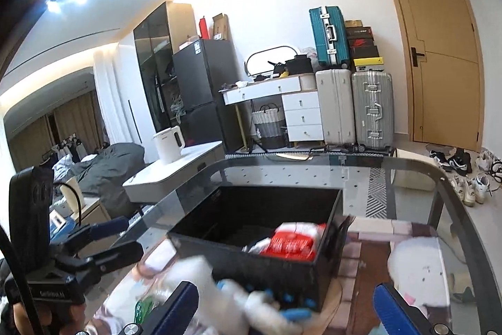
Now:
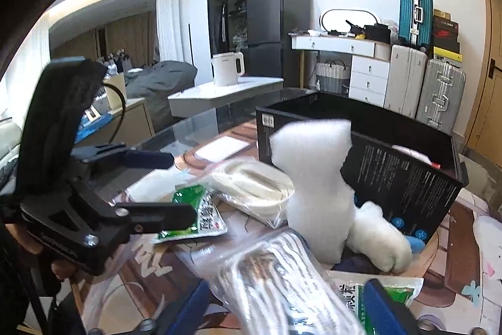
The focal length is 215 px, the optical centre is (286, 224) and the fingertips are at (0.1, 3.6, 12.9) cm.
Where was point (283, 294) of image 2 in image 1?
out of view
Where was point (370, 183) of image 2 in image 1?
[253, 276]
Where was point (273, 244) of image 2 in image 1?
out of view
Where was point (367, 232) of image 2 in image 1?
[253, 317]
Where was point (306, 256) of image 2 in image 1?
out of view
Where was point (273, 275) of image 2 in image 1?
out of view
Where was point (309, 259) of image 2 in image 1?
out of view
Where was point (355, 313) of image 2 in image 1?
out of view
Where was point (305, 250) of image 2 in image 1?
out of view
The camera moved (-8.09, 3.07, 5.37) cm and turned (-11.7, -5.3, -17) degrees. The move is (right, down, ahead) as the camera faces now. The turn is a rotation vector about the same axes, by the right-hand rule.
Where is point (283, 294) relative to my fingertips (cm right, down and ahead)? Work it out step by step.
In image 1: out of view, so can't triangulate
Depth by eye ≈ 10.7 cm
Right of the camera = (x − centre x) × depth / focal length = (283 − 286) × 10.7 / 215 = -0.1 cm
Down from the camera = (y − centre y) × depth / focal length = (294 − 224) × 10.7 / 215 = 3.5 cm
From the fingertips = (right, down, depth) − fingertips = (-0.1, 3.5, 10.7) − (0.1, 3.6, 12.9) = (-0.2, -0.1, -2.2) cm
Is that point where the fingertips would close? yes
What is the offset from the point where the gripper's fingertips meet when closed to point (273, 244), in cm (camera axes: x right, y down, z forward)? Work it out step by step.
In image 1: out of view, so can't triangulate
Depth by eye ≈ 13.3 cm
Right of the camera = (x − centre x) × depth / focal length = (273 − 286) × 13.3 / 215 = -0.8 cm
Down from the camera = (y − centre y) × depth / focal length = (244 − 224) × 13.3 / 215 = 1.2 cm
From the fingertips = (right, down, depth) − fingertips = (-0.8, 1.2, 13.3) − (0.1, 3.6, 12.9) = (-0.9, -2.4, 0.4) cm
Is that point where the fingertips would close? no
